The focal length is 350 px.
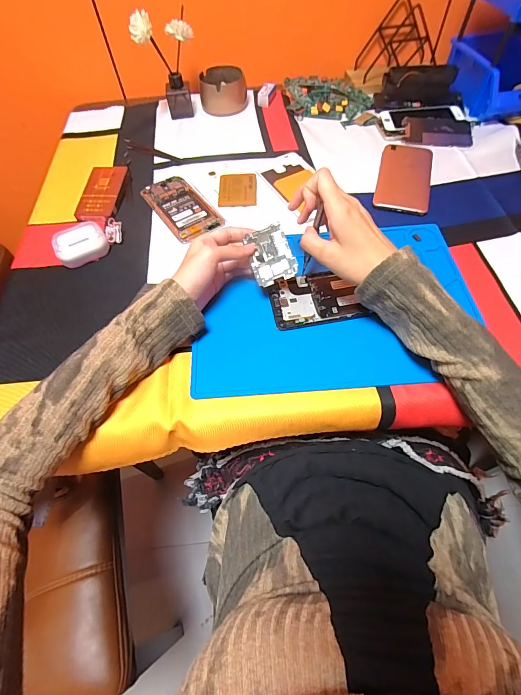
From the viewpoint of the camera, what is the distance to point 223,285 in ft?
1.409

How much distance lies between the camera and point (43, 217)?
525mm

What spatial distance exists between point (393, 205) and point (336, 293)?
0.182 m

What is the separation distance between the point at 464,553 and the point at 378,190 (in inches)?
18.13

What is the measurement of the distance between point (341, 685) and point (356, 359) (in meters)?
0.256

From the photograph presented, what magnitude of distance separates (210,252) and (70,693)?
23.93 inches

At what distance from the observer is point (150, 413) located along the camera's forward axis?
1.131ft

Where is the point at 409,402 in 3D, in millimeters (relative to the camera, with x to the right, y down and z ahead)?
(145, 53, 341)

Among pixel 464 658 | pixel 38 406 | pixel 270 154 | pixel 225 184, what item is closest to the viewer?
pixel 464 658

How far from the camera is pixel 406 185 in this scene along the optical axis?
0.510 metres

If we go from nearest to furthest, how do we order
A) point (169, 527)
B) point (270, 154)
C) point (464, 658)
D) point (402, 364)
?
1. point (464, 658)
2. point (402, 364)
3. point (270, 154)
4. point (169, 527)

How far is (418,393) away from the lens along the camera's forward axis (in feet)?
1.132

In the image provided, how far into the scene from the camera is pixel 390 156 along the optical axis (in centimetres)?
54.6

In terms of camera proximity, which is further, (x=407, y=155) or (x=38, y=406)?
(x=407, y=155)

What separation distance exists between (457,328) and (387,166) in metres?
0.346

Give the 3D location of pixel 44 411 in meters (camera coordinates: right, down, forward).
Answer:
(-0.188, 0.055, 0.299)

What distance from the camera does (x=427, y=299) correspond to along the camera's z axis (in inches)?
12.32

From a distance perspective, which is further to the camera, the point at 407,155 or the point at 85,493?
the point at 85,493

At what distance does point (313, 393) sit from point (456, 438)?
0.292 metres

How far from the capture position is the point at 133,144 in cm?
59.9

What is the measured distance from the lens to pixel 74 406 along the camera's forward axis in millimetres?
309

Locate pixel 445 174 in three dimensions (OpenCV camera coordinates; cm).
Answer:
(27.8, -25.9, 52.6)
